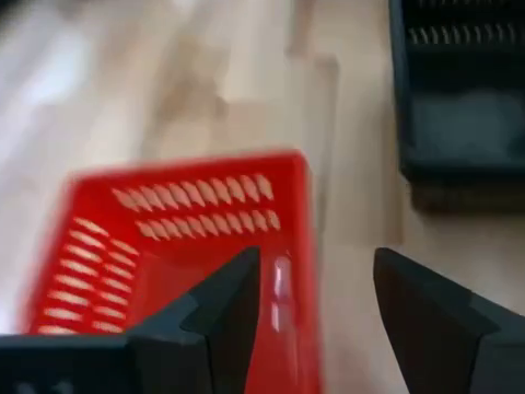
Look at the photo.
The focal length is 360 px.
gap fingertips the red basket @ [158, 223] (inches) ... 4.7
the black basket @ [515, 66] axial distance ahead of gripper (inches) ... 6.7
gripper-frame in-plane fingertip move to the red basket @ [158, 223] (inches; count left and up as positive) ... [3.2, -0.9]
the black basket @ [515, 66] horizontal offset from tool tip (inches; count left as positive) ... -6.0
